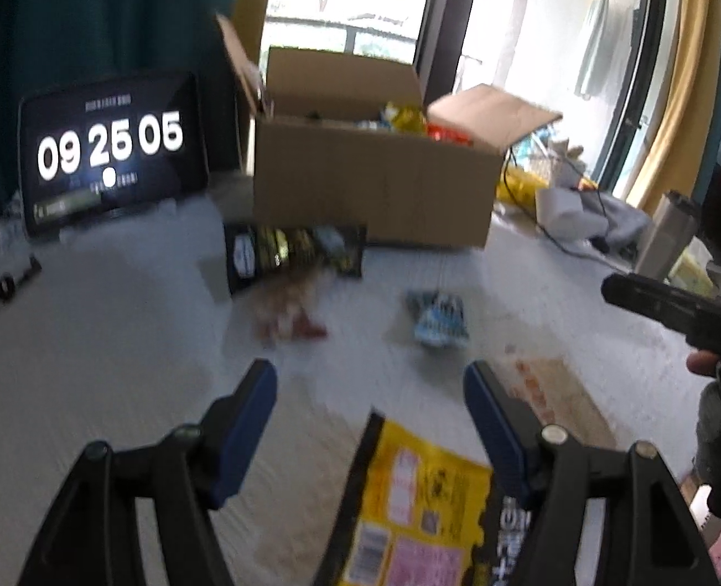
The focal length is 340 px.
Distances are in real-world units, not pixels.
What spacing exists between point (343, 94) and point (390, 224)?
10.86 inches

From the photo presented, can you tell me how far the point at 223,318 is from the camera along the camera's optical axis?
0.821 ft

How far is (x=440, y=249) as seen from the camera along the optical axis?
15.49 inches

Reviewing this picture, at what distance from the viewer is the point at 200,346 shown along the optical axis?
0.225 meters

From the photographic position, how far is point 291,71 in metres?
0.442

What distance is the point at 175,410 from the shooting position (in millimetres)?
183

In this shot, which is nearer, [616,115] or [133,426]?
[133,426]

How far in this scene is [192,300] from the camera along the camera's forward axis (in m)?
0.258

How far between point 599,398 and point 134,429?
36.7 cm

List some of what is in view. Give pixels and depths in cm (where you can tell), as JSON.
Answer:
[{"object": "yellow snack packet", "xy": [409, 527]}, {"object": "white counter", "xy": [93, 367], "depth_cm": 18.4}, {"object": "clock", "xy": [113, 150], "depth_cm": 29.1}, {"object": "open cardboard box", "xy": [375, 188], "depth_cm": 31.3}, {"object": "black packet", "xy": [295, 250], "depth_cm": 25.3}, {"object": "blue-and-white packet", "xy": [439, 321], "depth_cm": 25.6}]

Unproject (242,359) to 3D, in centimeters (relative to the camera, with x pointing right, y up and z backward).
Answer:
(-8.3, -4.7, -22.6)

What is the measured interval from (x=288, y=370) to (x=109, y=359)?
0.445 ft

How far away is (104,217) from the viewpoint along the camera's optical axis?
0.302 m

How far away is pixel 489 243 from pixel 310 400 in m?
0.329

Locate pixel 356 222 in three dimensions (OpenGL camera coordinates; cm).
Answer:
(-0.4, 6.8, -32.6)

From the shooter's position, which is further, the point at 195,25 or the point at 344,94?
the point at 344,94

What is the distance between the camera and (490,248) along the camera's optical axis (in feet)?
1.384

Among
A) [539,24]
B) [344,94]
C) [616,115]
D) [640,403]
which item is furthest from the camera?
[539,24]
